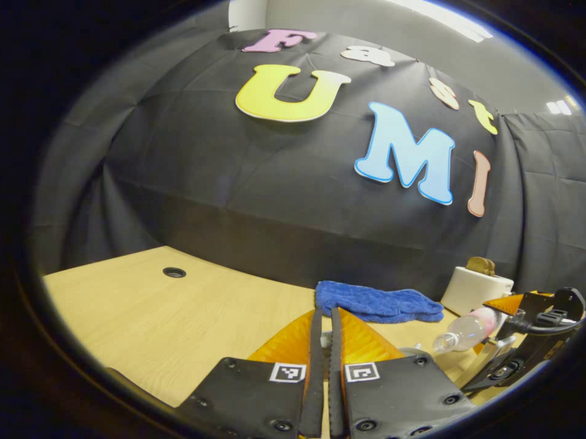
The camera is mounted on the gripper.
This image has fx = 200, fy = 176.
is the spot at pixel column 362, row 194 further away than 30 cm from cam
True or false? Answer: True
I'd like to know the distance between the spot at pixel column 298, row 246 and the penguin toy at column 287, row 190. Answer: No penguin toy visible
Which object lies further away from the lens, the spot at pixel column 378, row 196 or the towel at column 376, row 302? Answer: The spot at pixel column 378, row 196
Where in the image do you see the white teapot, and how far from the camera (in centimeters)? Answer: Not in this picture
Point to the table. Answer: column 177, row 317
